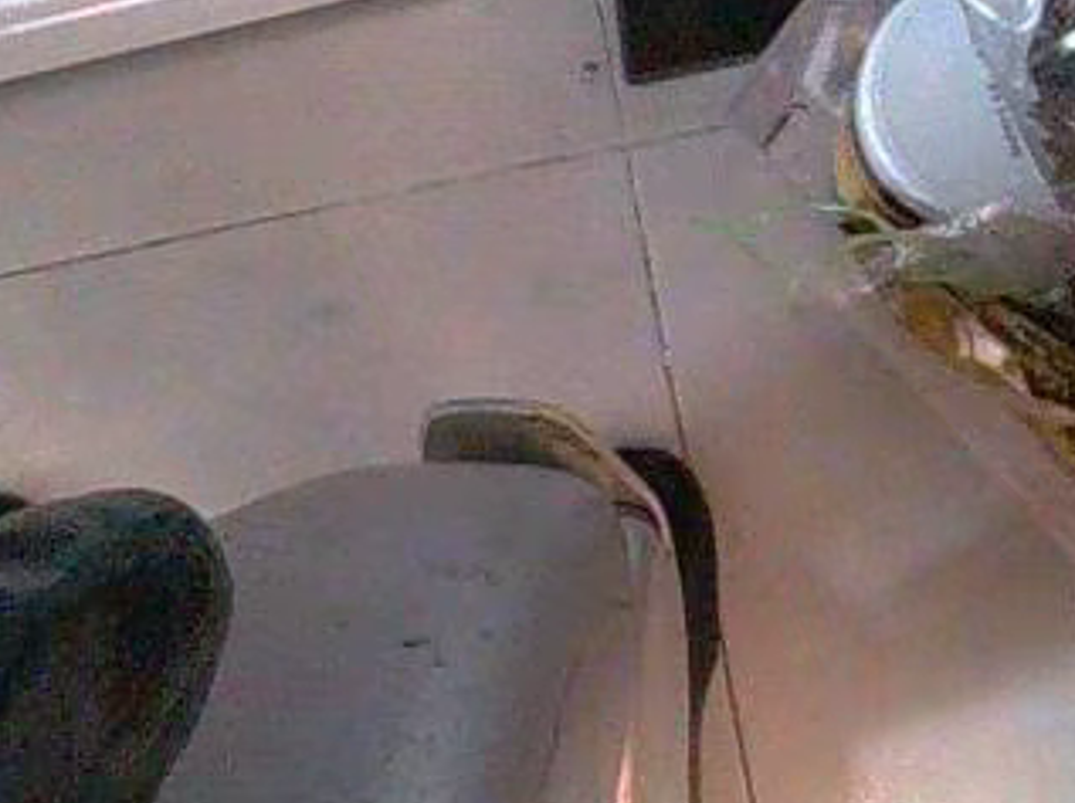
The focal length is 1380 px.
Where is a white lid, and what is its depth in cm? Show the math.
Location: (941, 150)
Opposite edges: (882, 21), (972, 211)
Size in the image = sqrt((972 - 882)^2 + (211 - 21)^2) = 210 px
Physical size ≈ 6.4 cm
Distance = focal length * physical size / size in the image = 1380 * 6.4 / 210 = 42.1 cm
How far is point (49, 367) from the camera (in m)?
0.623
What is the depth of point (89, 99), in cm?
60.1
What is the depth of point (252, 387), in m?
0.619
